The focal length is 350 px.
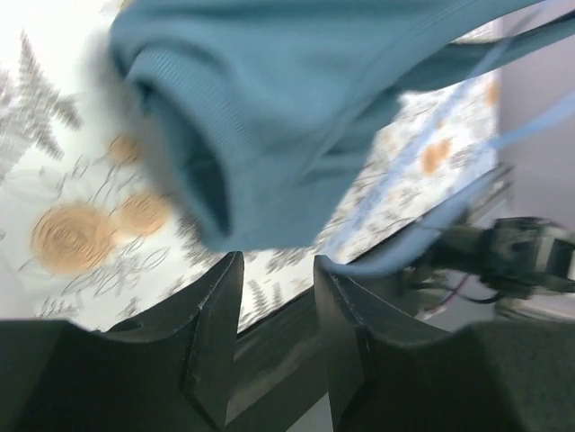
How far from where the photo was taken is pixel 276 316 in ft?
0.998

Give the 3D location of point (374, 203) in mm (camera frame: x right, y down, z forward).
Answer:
(101, -17, 379)

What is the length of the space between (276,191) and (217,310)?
0.129 meters

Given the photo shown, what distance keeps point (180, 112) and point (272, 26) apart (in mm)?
61

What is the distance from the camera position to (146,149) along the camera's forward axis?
215 millimetres

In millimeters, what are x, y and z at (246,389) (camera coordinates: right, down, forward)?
(-28, 141, 291)

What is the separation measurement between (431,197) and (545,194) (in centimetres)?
31.6

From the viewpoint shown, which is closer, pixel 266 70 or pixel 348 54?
pixel 266 70

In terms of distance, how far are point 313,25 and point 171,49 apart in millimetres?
74

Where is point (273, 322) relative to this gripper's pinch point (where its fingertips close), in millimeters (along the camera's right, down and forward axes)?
(-5, 71, 153)

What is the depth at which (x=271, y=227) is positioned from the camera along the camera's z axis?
11.01 inches

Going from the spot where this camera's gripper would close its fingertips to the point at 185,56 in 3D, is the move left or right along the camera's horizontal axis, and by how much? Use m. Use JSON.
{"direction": "left", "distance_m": 0.039}

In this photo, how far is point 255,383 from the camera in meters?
0.297

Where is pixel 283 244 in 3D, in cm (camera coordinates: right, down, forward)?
(0.2, 2.1, 29.3)

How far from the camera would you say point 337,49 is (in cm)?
18.2

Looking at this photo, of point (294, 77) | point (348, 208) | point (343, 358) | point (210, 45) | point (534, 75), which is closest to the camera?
point (343, 358)

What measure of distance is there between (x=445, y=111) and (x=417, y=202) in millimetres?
130

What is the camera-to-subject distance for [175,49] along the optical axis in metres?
0.150

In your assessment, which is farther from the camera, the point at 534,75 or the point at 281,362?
the point at 534,75

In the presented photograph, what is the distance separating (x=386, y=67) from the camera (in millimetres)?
195

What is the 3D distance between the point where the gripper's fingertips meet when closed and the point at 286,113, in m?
0.071

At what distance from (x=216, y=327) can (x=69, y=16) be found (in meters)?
0.184

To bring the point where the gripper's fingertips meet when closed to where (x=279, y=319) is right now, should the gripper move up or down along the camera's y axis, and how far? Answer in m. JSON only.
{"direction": "down", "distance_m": 0.069}

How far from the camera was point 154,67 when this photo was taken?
14.9 centimetres

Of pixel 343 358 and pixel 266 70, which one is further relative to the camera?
pixel 266 70

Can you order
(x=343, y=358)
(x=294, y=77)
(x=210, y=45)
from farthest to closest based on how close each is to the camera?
(x=294, y=77)
(x=210, y=45)
(x=343, y=358)

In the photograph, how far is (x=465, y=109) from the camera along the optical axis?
0.499 metres
